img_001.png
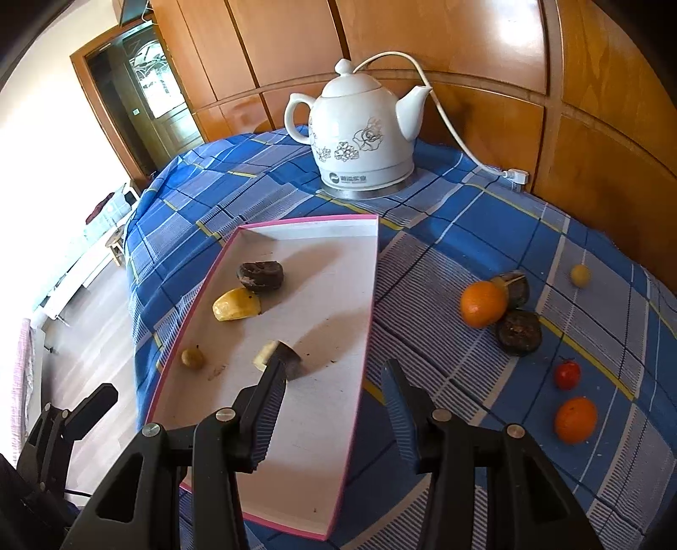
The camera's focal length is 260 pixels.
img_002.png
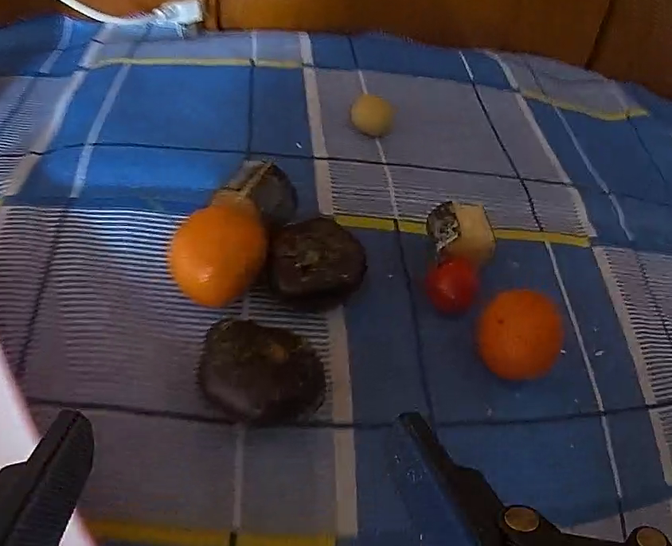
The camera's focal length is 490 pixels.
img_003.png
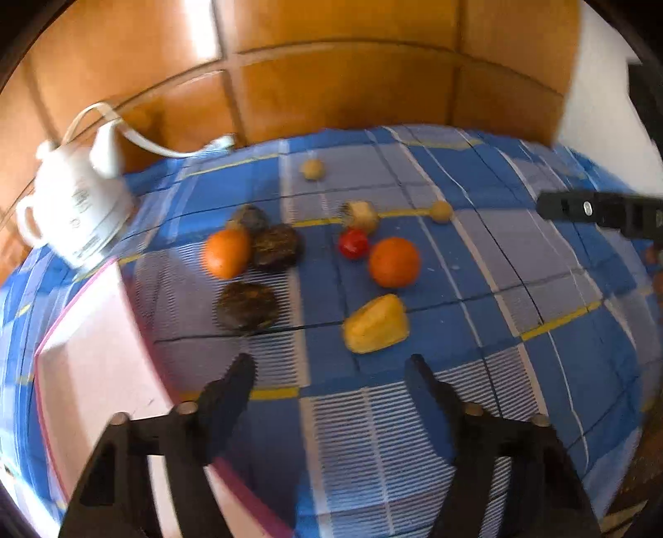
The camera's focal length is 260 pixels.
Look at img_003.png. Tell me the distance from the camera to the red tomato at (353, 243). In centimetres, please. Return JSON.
{"result_cm": 20.4}
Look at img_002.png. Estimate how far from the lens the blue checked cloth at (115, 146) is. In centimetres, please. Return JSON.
{"result_cm": 25.6}
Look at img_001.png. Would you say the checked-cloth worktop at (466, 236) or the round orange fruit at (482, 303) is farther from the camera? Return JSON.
{"result": "checked-cloth worktop"}
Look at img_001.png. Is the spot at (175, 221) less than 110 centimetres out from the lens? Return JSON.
{"result": true}
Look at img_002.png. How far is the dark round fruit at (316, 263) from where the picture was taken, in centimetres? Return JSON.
{"result_cm": 20.6}
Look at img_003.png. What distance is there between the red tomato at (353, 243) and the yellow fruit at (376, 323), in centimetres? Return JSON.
{"result_cm": 7.6}
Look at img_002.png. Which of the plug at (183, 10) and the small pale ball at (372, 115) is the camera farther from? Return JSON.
{"result": "plug"}
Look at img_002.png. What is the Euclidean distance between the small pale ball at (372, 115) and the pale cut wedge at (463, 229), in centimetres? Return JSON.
{"result_cm": 10.7}
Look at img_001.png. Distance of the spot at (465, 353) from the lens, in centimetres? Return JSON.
{"result_cm": 19.7}
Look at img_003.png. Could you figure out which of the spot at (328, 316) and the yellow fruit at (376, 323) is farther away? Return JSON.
{"result": "spot at (328, 316)"}
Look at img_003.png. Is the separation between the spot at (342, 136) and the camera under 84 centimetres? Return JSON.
{"result": true}
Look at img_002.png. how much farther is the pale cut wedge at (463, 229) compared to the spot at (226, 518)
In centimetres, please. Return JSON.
{"result_cm": 7.2}
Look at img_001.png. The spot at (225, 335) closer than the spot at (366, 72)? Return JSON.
{"result": true}
